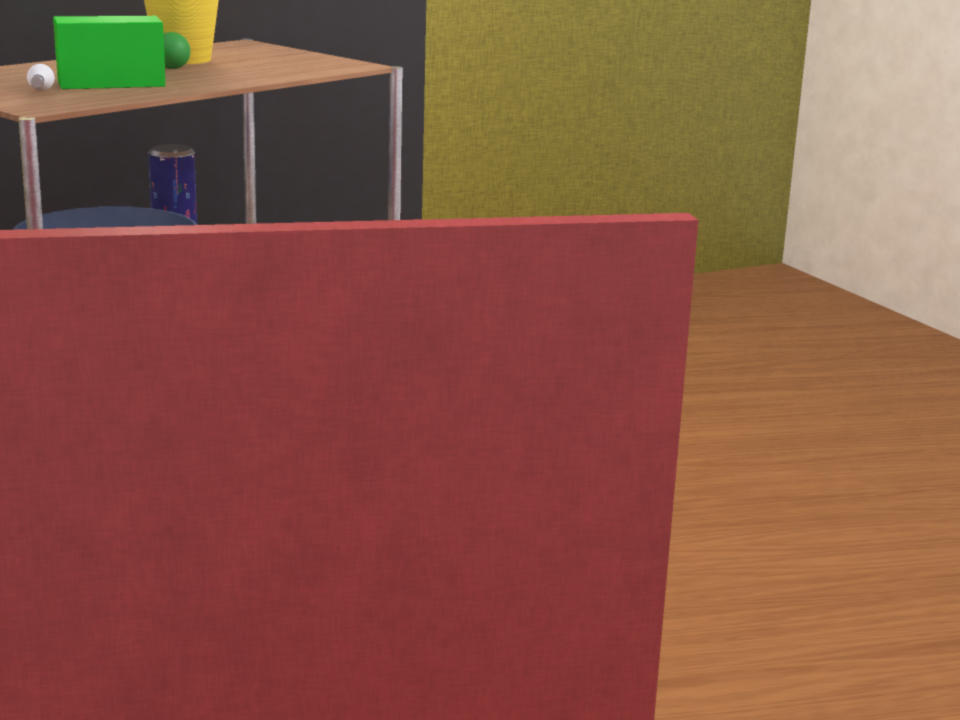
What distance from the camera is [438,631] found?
1.09 meters

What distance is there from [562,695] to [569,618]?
0.07 metres

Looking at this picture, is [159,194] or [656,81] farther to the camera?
[656,81]

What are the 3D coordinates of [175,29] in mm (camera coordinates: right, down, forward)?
(-337, -366, 1610)

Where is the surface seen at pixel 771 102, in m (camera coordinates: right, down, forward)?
(0.951, -0.840, 4.751)

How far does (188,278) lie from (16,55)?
105.6 centimetres

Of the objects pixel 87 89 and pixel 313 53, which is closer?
pixel 87 89

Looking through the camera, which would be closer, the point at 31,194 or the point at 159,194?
the point at 31,194

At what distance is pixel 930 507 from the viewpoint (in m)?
3.22

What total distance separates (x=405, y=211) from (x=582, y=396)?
3.446 feet

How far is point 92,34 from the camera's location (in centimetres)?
145.3

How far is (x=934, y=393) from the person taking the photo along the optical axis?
3879mm

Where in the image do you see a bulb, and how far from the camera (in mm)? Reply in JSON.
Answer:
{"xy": [40, 77], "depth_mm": 1423}

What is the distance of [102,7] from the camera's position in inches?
73.81

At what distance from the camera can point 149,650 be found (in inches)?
41.21

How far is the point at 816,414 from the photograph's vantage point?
3712 millimetres

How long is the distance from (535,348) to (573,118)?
137.10 inches

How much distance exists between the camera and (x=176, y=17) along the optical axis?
63.12 inches
